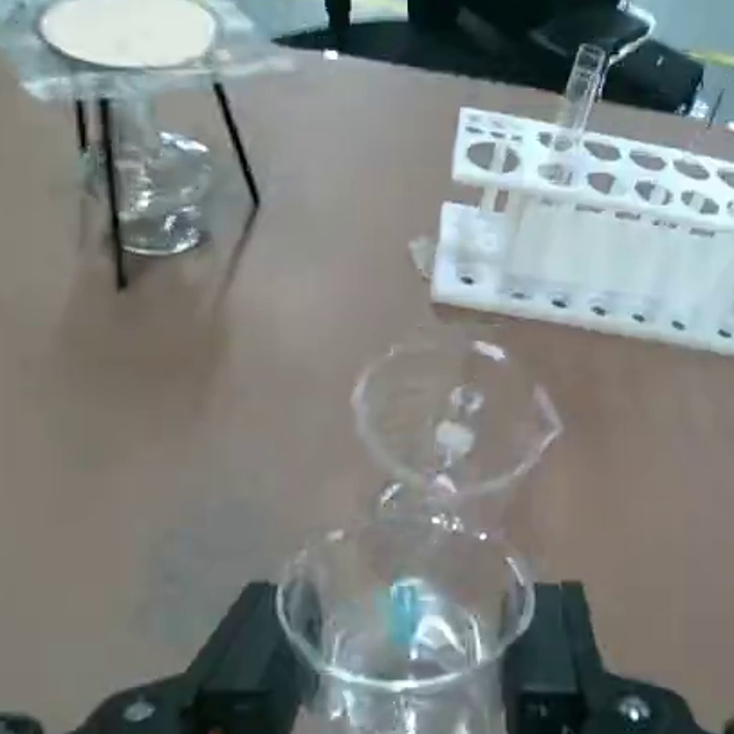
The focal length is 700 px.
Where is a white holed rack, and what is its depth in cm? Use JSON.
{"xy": [594, 293], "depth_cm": 47.0}
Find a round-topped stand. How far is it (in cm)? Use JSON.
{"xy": [125, 33], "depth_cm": 34.7}
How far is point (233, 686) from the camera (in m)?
0.108
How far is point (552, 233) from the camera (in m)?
0.428
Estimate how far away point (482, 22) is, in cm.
128.8
